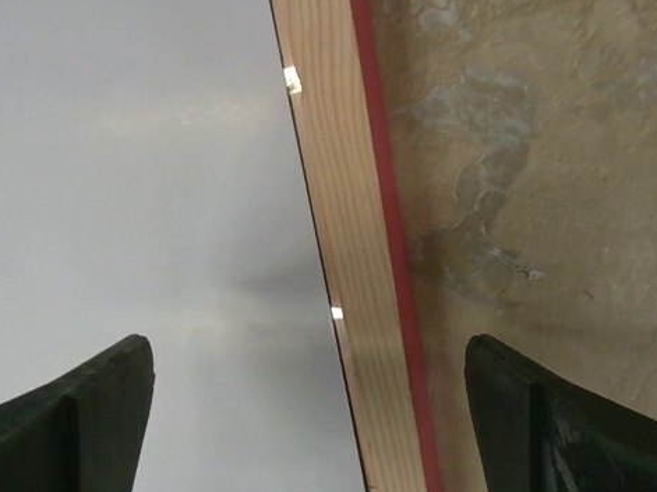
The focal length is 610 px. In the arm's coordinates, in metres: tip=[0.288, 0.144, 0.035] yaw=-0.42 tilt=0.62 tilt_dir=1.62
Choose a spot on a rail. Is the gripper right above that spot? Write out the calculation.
Rail: pixel (346, 220)
Going straight down, the gripper lands at: (336, 311)
Offset right in the picture ~ 0.007 m
Offset up in the picture ~ 0.031 m
Picture right, in the arm's axes = (cos(yaw), sin(yaw)) = (cos(-0.42), sin(-0.42)) = (0.913, -0.408)
Picture up, in the arm's axes = (-sin(yaw), cos(yaw)) = (0.408, 0.913)
Move = offset right * picture right + offset up * picture up = 0.007 * (0.913, -0.408) + 0.031 * (0.408, 0.913) = (0.019, 0.025) m
New position = tip + move = (0.288, 0.144) + (0.019, 0.025) = (0.307, 0.169) m
Distance to move = sqrt(0.019**2 + 0.025**2) = 0.031 m
Lined up (within 0.02 m)? 0.031 >= 0.02, so no
